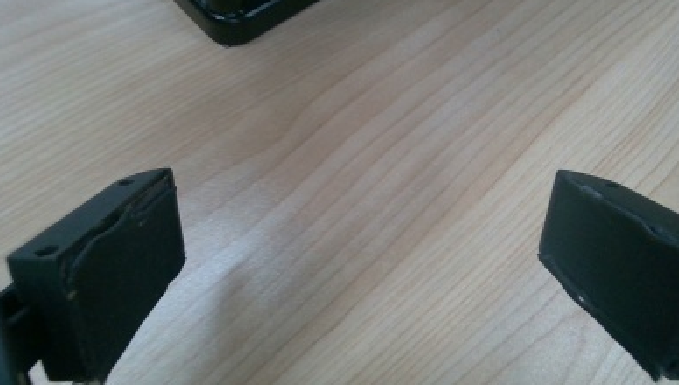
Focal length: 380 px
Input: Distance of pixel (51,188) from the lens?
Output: The camera is 5.3 inches from pixel (51,188).
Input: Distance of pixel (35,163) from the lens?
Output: The camera is 5.4 inches from pixel (35,163).
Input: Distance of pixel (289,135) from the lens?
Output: The camera is 6.0 inches from pixel (289,135).
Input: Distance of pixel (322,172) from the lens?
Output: The camera is 5.8 inches from pixel (322,172).
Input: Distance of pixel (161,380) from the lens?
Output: The camera is 4.6 inches from pixel (161,380).
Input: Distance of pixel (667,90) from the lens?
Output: The camera is 7.1 inches from pixel (667,90).
